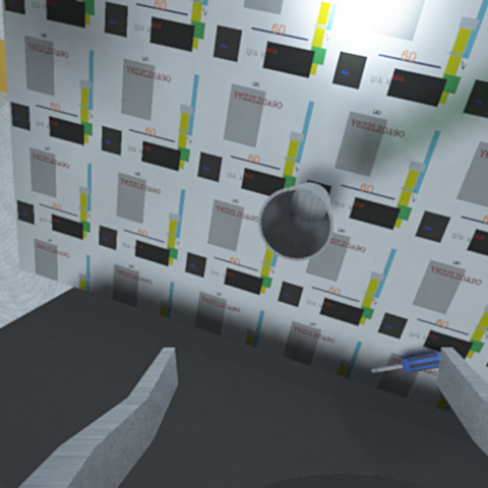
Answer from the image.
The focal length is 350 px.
How big is the sideways gap from the hand to the screwdriver at <415, 363>, and which way (metres)?
Answer: Right 0.184 metres
Homework: in the wrist camera image, how far above or below the gripper axis is point <481, 2> (metres)?
Answer: Up 0.234 metres
gripper has to go left to reach point <481, 2>? Return a boolean.
Answer: False
The cup at <297, 222>: still ahead of the fingertips after they advance 0.2 metres in the direction they face? Return a boolean.
Answer: True
How should I move — left/right, up/down — so the gripper aims at point <449, 187> (metres)?
Answer: Right 0.201 metres; up 0.036 metres
Is point <303, 182> less than 0.7 metres from the gripper's fingertips? Return a boolean.
Answer: True
